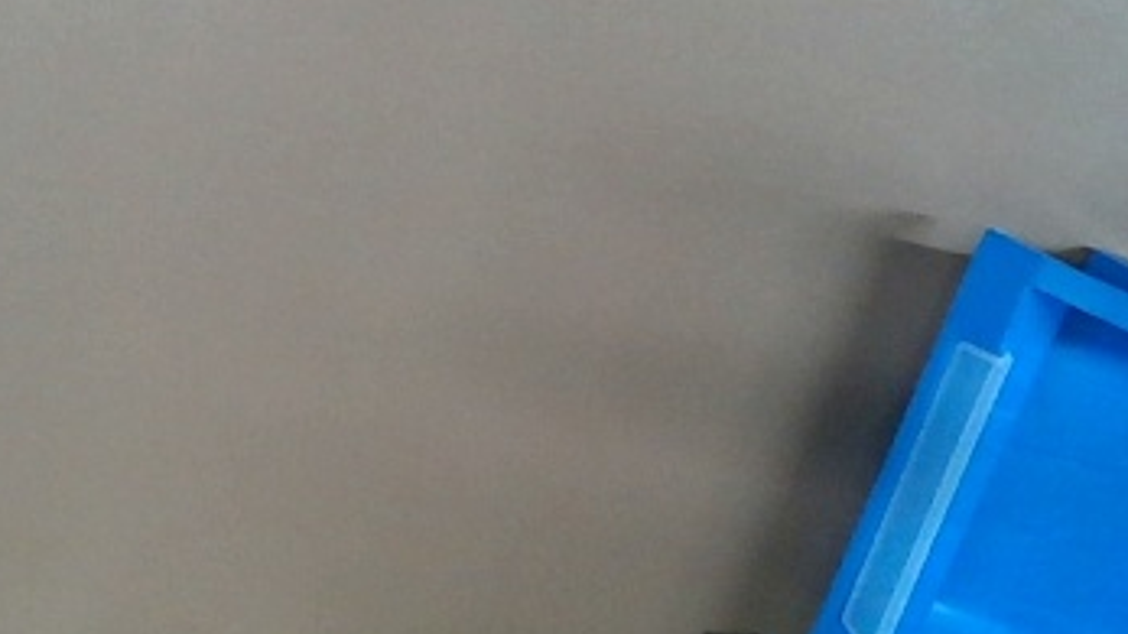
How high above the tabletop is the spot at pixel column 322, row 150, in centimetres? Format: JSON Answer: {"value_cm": 0.0}
